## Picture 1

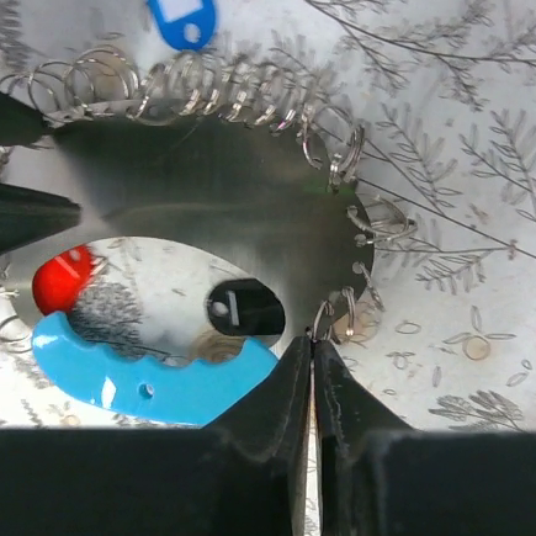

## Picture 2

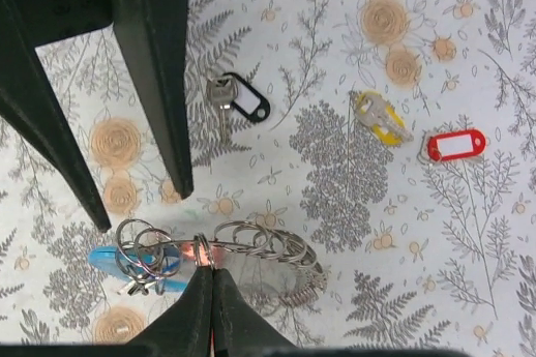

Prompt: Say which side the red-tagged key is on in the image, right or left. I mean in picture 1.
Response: left

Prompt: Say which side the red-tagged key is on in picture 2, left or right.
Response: right

